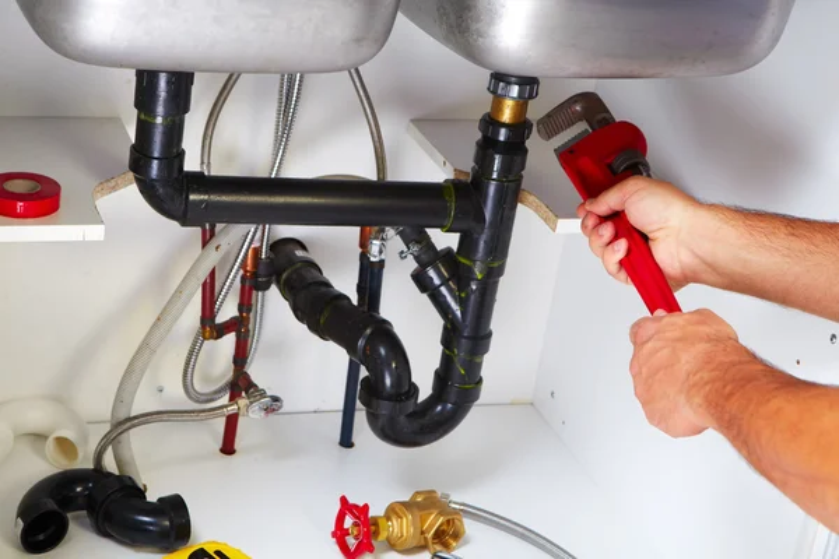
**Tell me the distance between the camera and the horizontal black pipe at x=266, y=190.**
~1.58 m

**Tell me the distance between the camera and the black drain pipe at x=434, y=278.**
~1.72 m

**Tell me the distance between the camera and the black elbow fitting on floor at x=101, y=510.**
~1.77 m

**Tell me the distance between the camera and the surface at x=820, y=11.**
~1.62 m

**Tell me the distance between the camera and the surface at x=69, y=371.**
~1.94 m

